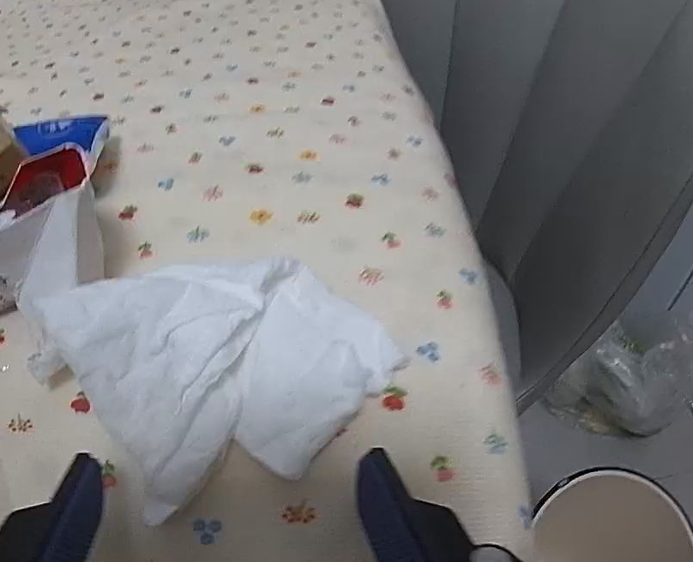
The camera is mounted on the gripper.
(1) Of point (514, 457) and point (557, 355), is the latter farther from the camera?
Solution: yes
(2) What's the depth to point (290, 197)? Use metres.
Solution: 0.209 meters from the camera.
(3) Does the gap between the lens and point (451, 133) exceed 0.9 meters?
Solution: no
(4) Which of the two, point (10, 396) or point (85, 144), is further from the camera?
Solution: Probably point (85, 144).
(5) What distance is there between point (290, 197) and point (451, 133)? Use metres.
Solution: I'd say 0.483 meters.
